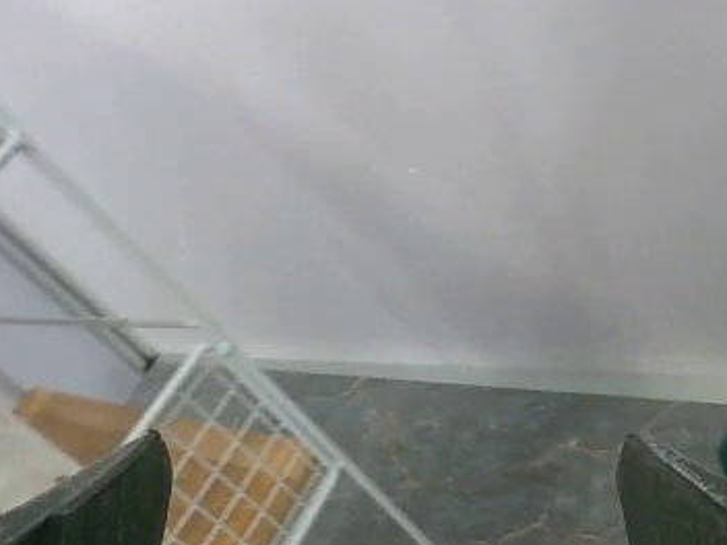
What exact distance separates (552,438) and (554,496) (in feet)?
0.16

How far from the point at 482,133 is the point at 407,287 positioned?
0.20 meters

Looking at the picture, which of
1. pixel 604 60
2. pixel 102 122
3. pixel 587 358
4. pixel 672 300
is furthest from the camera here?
pixel 102 122

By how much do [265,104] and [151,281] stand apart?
0.39 metres

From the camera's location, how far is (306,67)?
0.53 meters

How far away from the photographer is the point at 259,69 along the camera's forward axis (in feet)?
1.80

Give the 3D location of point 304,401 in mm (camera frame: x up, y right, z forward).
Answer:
(-125, -56, 776)

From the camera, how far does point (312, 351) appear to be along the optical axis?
32.63 inches

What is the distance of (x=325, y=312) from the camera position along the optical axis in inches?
29.81

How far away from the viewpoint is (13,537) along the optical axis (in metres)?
0.10

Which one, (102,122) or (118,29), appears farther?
(102,122)

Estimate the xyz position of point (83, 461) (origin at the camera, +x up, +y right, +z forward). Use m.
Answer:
(-0.094, -0.139, 0.401)

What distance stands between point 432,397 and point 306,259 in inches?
6.32

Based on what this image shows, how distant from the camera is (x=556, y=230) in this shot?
1.726 ft

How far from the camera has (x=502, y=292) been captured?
1.975 feet

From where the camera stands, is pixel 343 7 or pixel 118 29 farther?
pixel 118 29

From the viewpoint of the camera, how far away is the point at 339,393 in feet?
2.47

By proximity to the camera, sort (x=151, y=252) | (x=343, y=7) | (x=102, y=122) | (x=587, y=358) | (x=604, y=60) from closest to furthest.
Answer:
(x=604, y=60), (x=343, y=7), (x=587, y=358), (x=102, y=122), (x=151, y=252)

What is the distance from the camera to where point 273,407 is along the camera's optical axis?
287 millimetres

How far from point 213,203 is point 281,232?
0.219 feet

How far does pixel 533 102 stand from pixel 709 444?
0.794ft

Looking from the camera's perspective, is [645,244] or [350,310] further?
[350,310]

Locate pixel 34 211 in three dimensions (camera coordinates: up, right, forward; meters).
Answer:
(0.065, -0.361, 0.912)
